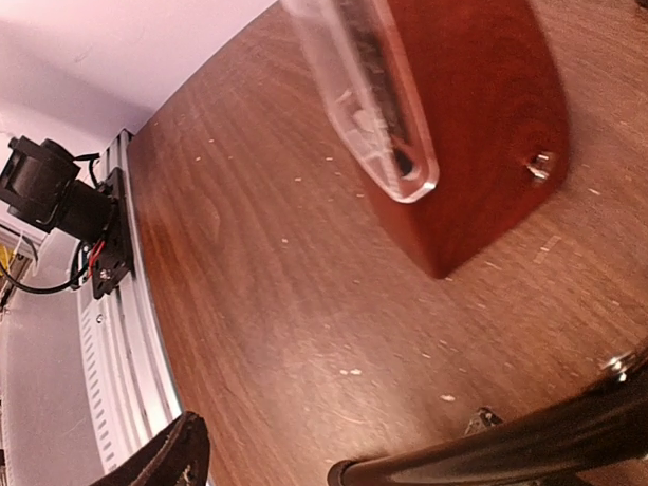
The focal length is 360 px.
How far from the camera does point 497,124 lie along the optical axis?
116 millimetres

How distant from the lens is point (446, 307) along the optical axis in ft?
0.56

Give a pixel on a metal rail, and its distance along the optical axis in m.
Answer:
(123,339), 0.289 m

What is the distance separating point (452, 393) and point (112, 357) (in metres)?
0.29

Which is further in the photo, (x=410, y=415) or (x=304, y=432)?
(x=304, y=432)

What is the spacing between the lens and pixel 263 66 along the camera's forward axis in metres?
0.36

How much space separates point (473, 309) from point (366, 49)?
12.9 centimetres

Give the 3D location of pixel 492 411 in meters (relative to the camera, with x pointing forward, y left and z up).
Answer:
(0.140, -0.077, -0.077)

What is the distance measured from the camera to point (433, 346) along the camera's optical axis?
0.17m

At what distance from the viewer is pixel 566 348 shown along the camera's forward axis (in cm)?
13.4

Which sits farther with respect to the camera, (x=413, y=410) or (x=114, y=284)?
(x=114, y=284)

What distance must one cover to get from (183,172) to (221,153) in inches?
2.14

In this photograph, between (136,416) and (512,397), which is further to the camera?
(136,416)

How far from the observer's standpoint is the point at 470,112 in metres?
0.11

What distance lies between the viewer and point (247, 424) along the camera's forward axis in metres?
0.20

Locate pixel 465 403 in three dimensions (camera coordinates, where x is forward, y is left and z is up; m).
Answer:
(0.148, -0.066, -0.075)

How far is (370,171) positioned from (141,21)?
1.634ft

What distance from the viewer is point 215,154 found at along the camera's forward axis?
1.084ft
